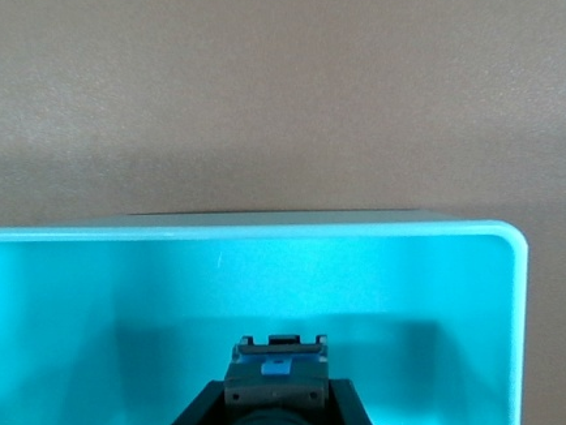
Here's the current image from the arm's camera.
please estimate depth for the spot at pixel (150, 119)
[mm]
About 188 mm
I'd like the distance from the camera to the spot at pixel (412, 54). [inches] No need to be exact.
About 7 in
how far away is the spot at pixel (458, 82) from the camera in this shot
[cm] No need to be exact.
About 18 cm
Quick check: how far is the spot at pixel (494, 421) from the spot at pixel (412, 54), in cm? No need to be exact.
About 12 cm
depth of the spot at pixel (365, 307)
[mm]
About 188 mm
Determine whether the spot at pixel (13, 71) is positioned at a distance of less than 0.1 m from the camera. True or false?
False
